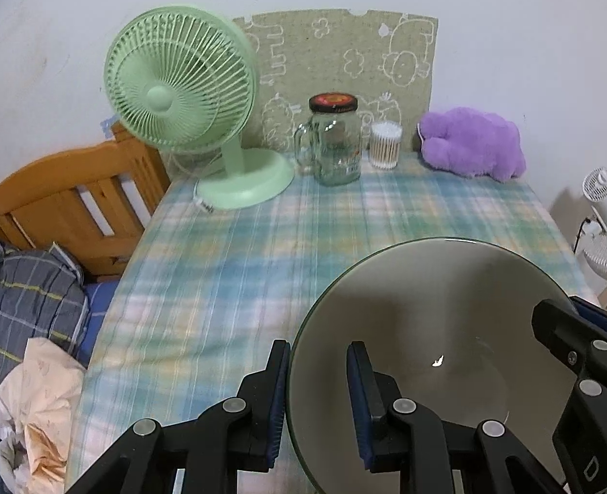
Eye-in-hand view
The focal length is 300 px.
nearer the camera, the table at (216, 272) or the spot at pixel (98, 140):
the table at (216, 272)
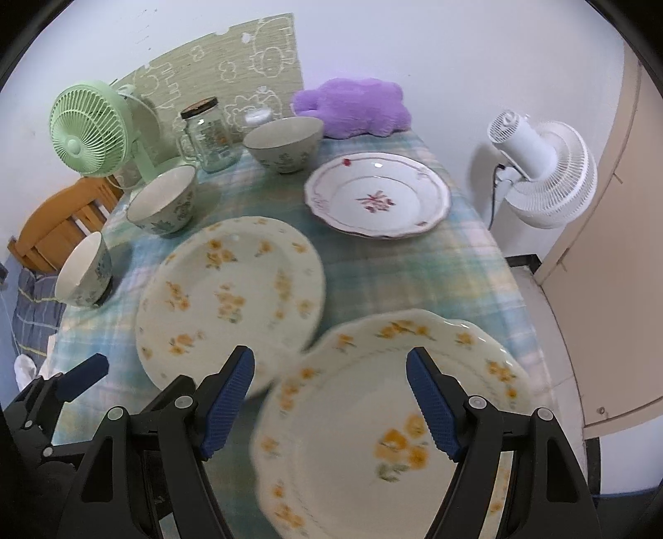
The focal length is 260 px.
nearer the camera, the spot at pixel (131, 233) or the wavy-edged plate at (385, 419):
the wavy-edged plate at (385, 419)
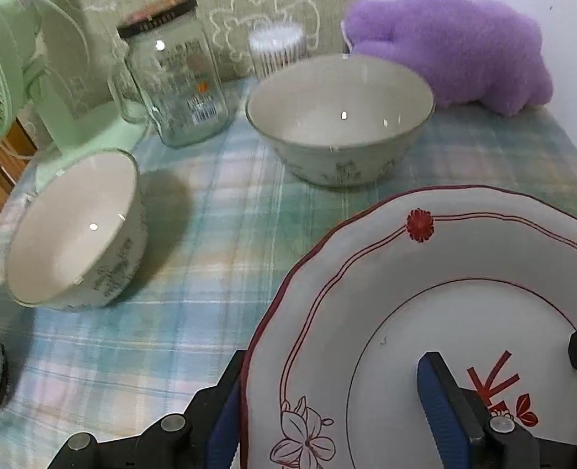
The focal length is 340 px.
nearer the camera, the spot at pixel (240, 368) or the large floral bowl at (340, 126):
the spot at pixel (240, 368)
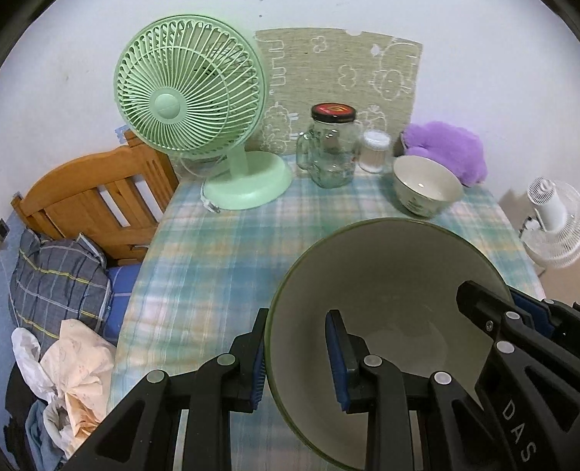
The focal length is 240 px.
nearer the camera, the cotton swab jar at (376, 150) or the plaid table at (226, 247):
the plaid table
